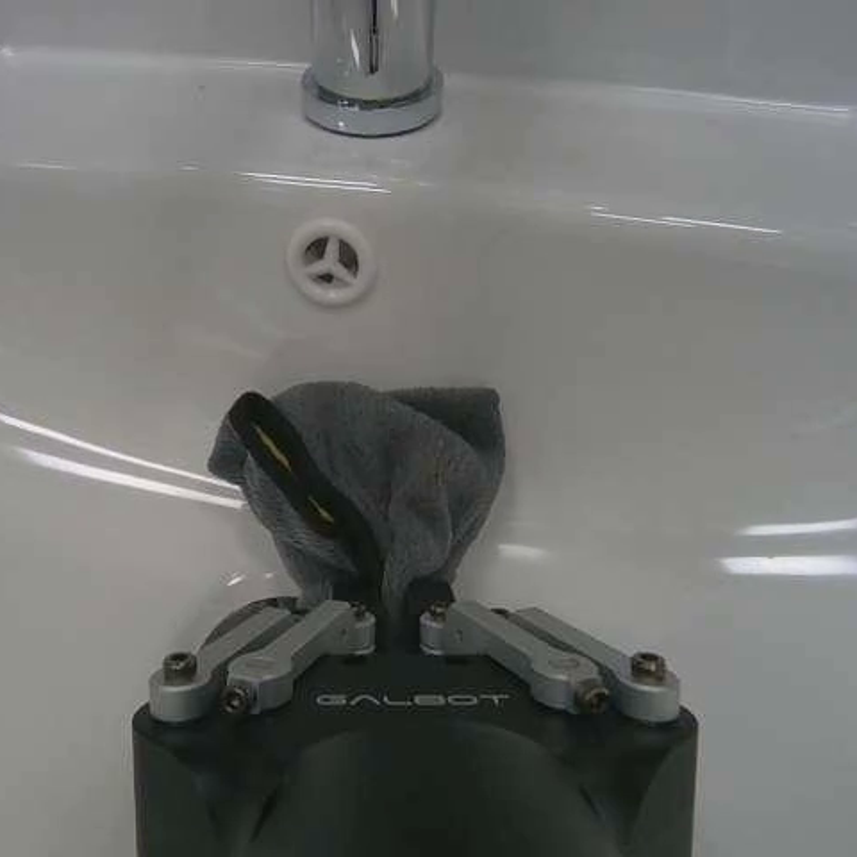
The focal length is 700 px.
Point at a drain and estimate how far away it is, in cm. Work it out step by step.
Position in the image: (332, 268)
Edge pixels: (298, 229), (362, 294)
Size in the image = √((362 − 298)² + (294 − 229)²) = 91 px
Actual size ≈ 2.9 cm
Depth = focal length × actual size / size in the image = 700 × 2.9 / 91 = 22.3 cm
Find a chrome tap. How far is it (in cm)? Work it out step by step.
Position in the image: (372, 81)
Edge pixels: (309, 68), (434, 68)
Size in the image = 434 − 309 = 125 px
Actual size ≈ 4.2 cm
Depth = focal length × actual size / size in the image = 700 × 4.2 / 125 = 23.5 cm
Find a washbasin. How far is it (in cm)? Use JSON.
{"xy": [43, 290], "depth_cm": 24.7}
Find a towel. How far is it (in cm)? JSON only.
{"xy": [372, 486], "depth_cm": 19.4}
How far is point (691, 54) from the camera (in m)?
0.245
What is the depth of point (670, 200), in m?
0.206
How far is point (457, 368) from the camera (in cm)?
23.1
